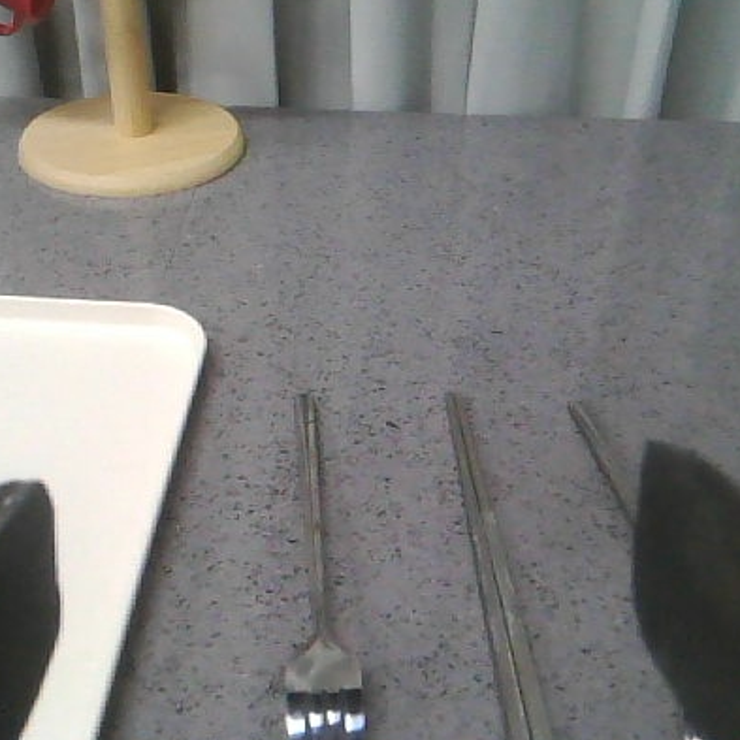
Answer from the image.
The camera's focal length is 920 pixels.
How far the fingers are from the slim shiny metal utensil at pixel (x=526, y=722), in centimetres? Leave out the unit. 21.0
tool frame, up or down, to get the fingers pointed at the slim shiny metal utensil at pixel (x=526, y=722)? down
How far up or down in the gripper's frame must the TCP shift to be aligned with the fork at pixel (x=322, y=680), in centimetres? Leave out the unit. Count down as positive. 14.7
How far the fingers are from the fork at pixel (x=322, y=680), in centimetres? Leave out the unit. 19.8
